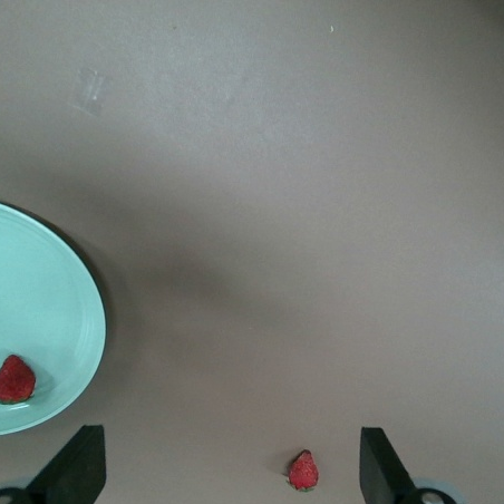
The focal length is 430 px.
With respect to the gripper tips, the lateral displacement of the bare-table berry is 5.1 cm to the right.
Moving straight along its axis, the tool tip reaches the level of the bare-table berry after 25.2 cm.
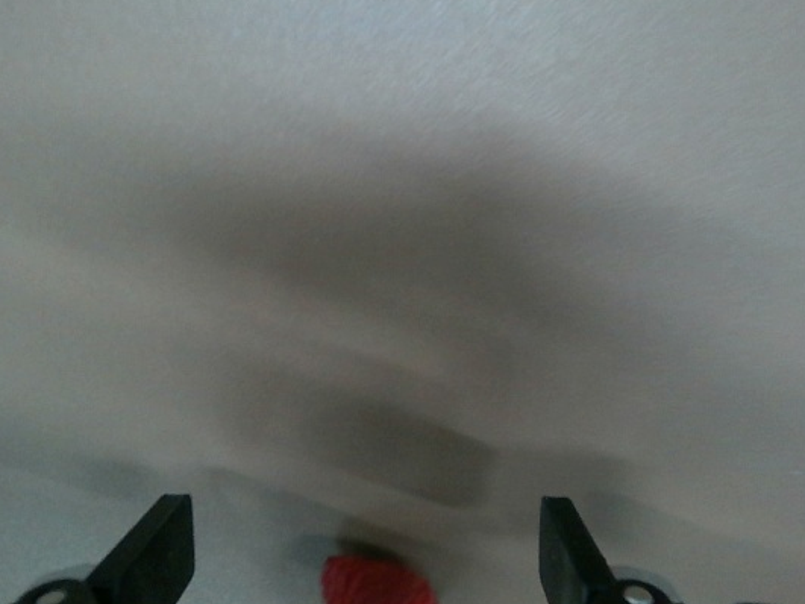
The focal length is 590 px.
With respect to the gripper tips, the lateral displacement of the strawberry is 0.3 cm to the right.
